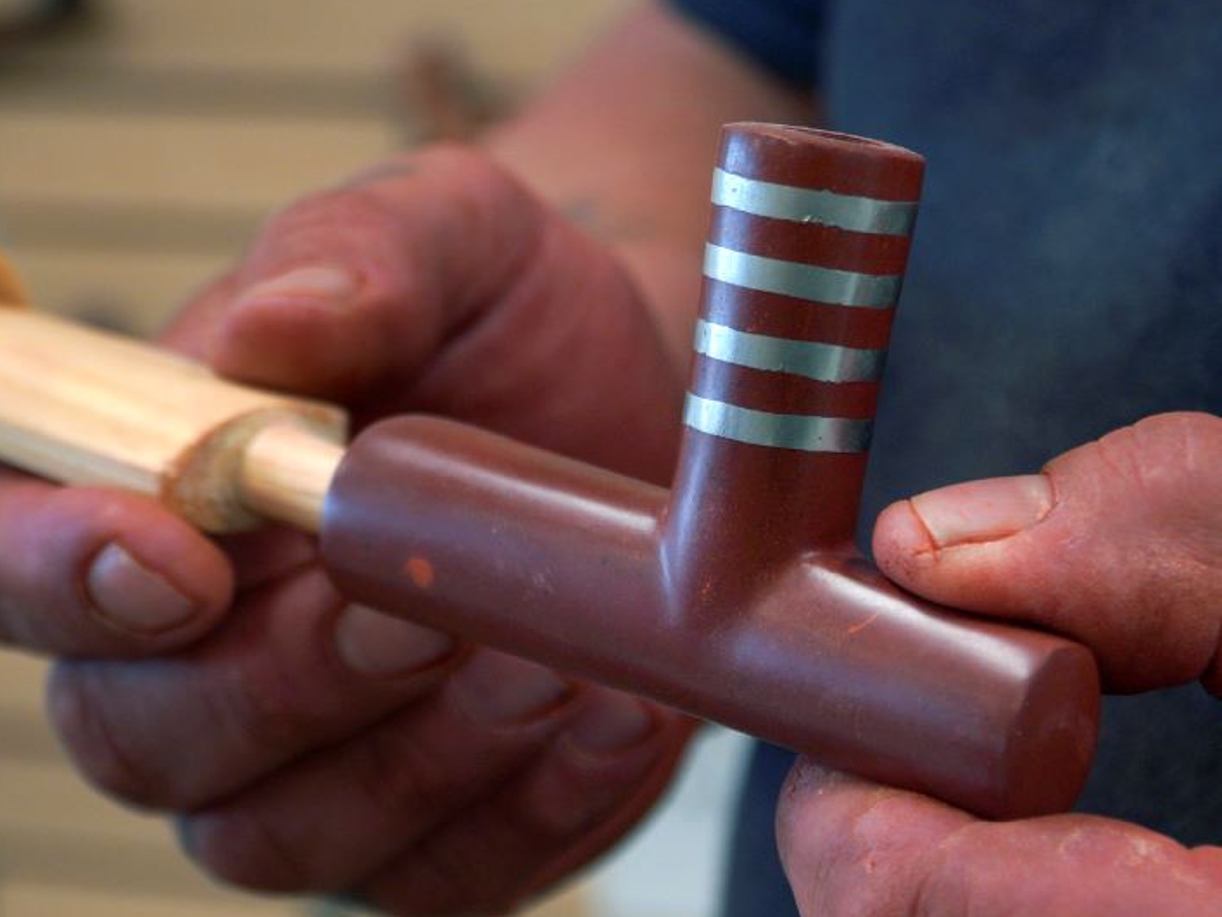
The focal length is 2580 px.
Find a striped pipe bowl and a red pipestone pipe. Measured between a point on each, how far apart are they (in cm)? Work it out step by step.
Striped pipe bowl: pixel (801, 287), depth ≈ 33.2 cm
Red pipestone pipe: pixel (736, 518), depth ≈ 34.5 cm
Gap in the image plane ≈ 3.1 cm
Depth gap = 34.5 - 33.2 = 1.3 cm
Straight-line distance = √(gap in the image plane² + depth gap²) = √(3.1² + 1.3²) = 3.4 cm
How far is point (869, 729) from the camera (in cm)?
33.6
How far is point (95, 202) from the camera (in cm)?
94.3
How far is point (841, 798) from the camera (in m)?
0.341
